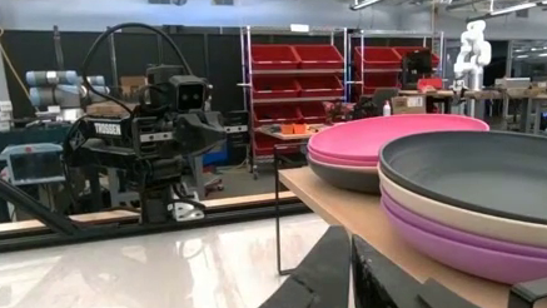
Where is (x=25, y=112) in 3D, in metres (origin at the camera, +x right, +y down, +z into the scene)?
(-1.529, -0.257, 2.625)

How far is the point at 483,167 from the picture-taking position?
1.029ft

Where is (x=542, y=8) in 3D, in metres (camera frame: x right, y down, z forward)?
(3.617, -1.962, 5.233)

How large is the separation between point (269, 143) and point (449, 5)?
3.200 m

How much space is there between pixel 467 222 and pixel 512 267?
3.1cm

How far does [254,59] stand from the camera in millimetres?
3873

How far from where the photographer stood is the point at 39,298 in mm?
515

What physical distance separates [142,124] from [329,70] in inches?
139.16

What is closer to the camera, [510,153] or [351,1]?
[510,153]

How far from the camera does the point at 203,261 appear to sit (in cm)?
60.1

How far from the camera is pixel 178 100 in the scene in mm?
627

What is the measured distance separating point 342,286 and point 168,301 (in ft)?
1.546

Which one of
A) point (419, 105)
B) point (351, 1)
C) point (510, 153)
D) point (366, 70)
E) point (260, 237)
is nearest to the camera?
point (510, 153)

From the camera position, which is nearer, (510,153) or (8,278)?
(510,153)

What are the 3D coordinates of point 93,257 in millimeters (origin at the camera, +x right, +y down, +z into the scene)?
(-274, 159, 633)

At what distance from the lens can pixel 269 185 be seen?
3.613 m

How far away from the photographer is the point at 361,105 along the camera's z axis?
3.487m

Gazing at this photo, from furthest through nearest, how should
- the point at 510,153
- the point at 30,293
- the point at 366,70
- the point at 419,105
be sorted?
the point at 366,70 > the point at 419,105 > the point at 30,293 > the point at 510,153

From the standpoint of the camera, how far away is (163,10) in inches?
193.74

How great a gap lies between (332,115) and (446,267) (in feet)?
10.975

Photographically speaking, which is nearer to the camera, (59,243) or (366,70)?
(59,243)

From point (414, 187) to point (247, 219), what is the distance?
56.3 centimetres

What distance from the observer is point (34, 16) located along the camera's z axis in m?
4.706
